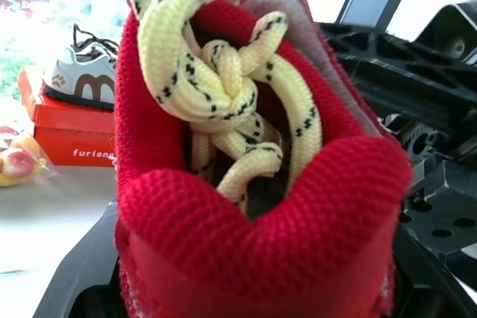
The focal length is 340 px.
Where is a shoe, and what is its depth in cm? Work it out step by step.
Location: (317, 220)
Edges: (119, 168), (409, 168)
Apparent size = 409 − 119 = 290 px
True size ≈ 5.0 cm
Depth = focal length × true size ÷ apparent size = 340 × 5.0 ÷ 290 = 5.9 cm
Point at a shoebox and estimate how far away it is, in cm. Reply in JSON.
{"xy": [74, 134], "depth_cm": 44.1}
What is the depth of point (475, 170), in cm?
9.4
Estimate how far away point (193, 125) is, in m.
0.06
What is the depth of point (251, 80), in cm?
6.2
